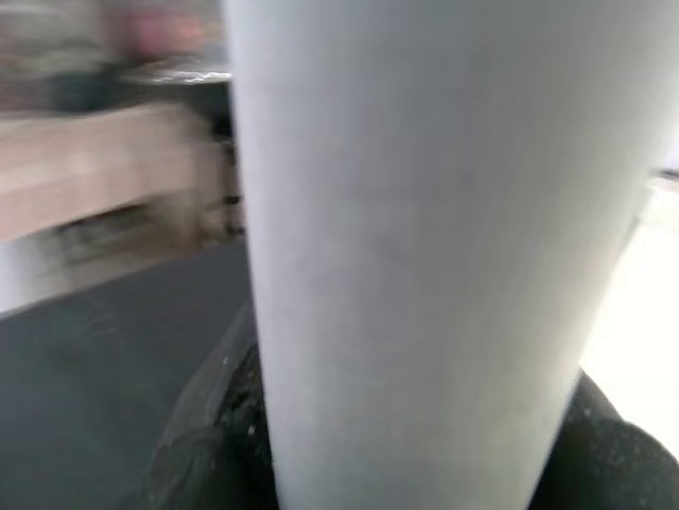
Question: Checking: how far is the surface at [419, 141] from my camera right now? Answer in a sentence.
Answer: From the viewpoint of this photo, the surface at [419, 141] is 42 millimetres away.

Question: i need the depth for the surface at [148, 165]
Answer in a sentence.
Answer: In this image, the depth of the surface at [148, 165] is roughly 990 millimetres.

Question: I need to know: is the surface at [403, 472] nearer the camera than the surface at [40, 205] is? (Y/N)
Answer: Y

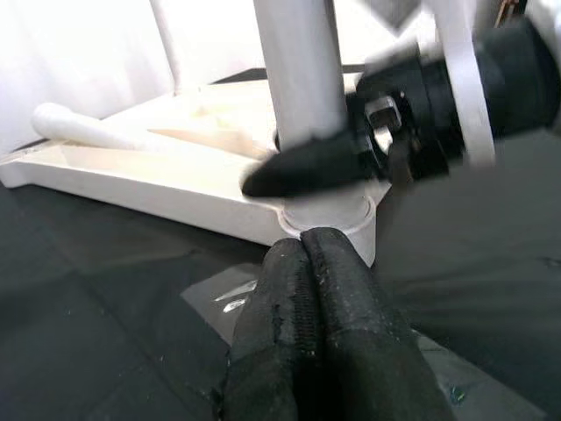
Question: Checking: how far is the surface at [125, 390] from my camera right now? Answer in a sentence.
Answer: From the viewpoint of this photo, the surface at [125, 390] is 163 millimetres away.

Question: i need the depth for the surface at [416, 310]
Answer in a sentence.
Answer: In this image, the depth of the surface at [416, 310] is roughly 169 millimetres.

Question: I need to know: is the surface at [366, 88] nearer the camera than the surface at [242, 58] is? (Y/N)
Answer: Y

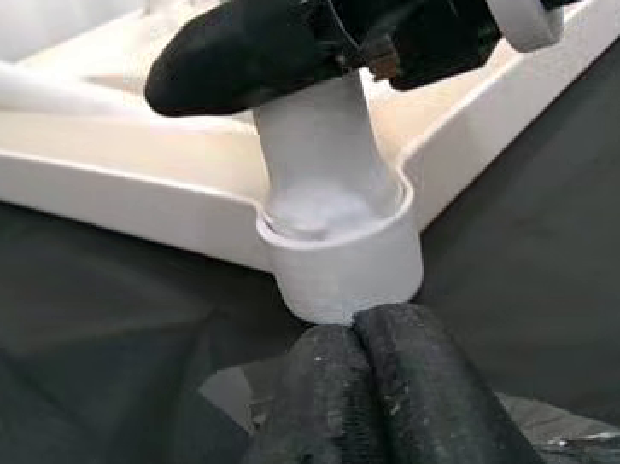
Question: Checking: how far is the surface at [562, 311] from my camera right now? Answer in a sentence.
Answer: From the viewpoint of this photo, the surface at [562, 311] is 201 millimetres away.

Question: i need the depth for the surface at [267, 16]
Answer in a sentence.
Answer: In this image, the depth of the surface at [267, 16] is roughly 175 millimetres.

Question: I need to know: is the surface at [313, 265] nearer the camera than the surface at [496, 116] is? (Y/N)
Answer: Y

